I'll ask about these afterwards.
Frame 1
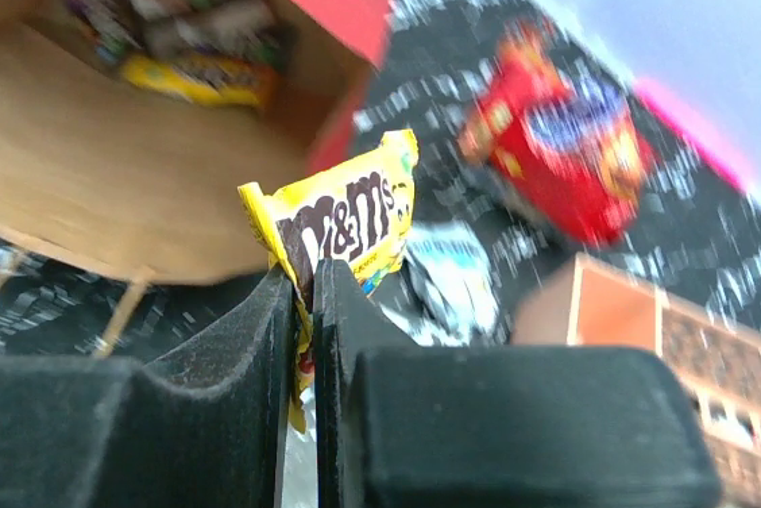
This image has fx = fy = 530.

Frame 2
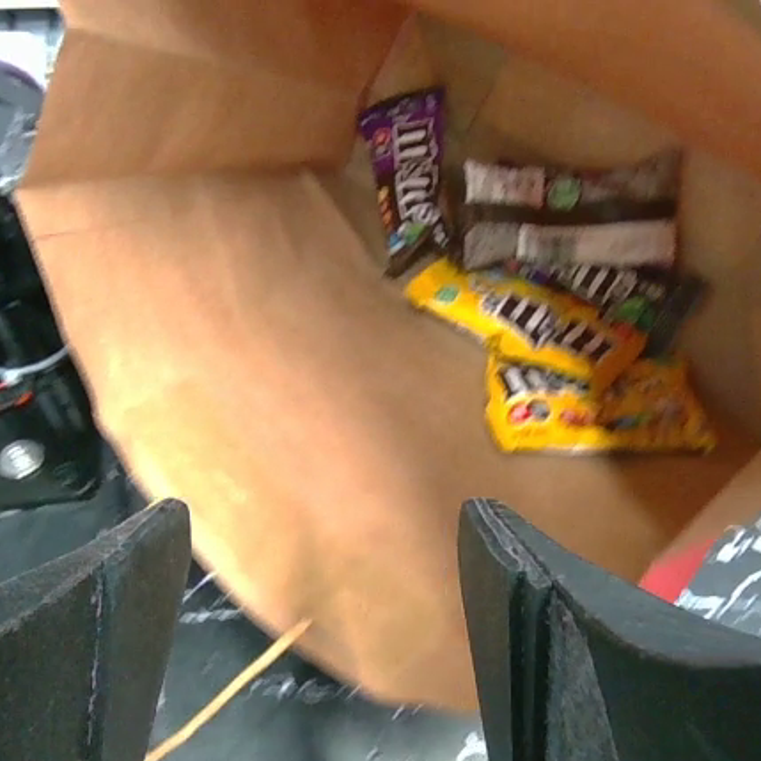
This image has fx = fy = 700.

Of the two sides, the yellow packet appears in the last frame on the right.
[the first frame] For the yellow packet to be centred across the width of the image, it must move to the right.
